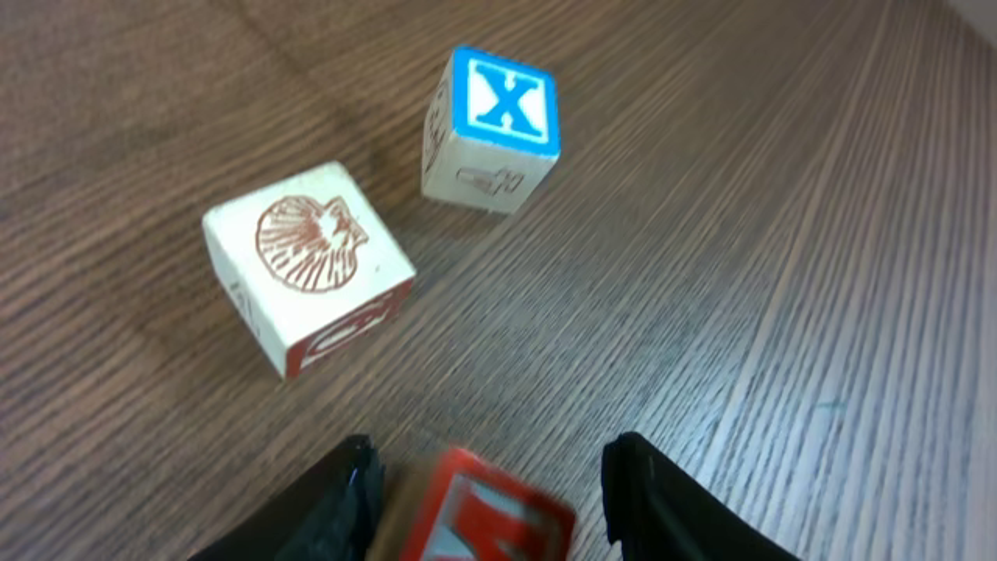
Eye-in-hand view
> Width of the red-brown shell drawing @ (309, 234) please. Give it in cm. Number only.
1.9
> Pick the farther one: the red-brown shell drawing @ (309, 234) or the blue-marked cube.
blue-marked cube
